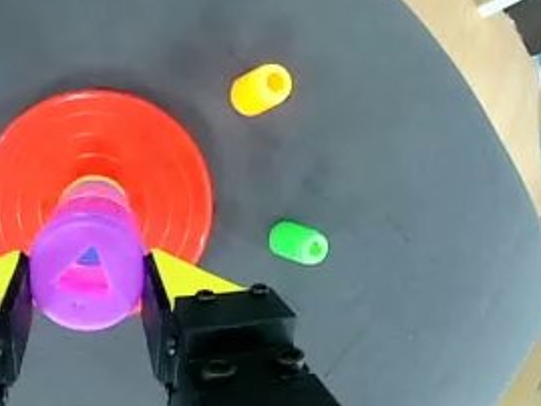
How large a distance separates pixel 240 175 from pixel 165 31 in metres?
0.127

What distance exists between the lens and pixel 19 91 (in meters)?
0.262

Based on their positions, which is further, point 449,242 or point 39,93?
point 449,242

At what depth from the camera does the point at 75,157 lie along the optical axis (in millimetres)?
262

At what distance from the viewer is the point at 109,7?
28.3 cm

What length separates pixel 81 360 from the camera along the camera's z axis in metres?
0.299

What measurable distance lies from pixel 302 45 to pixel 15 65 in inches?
9.36

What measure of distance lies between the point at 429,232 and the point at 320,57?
207 mm

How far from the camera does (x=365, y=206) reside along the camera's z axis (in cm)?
38.4

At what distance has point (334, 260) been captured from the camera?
0.376 m

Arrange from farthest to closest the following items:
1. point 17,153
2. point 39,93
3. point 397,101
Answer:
point 397,101 > point 39,93 > point 17,153

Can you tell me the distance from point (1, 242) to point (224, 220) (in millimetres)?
166

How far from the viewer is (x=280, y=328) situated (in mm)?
92

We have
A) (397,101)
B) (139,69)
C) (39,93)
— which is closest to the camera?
(39,93)

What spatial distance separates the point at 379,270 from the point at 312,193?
0.353ft

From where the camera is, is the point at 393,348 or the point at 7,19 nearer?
the point at 7,19

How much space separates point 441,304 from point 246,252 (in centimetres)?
24.8

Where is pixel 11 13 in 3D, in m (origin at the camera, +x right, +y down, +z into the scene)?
(-0.191, -0.142, 0.253)

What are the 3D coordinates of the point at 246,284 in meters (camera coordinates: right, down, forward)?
(-0.016, 0.066, 0.345)

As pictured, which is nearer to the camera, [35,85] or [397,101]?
[35,85]

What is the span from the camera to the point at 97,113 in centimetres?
26.7

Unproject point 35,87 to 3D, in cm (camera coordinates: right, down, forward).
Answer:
(-17.0, -8.3, 26.7)

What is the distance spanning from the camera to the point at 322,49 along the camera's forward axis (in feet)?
1.173
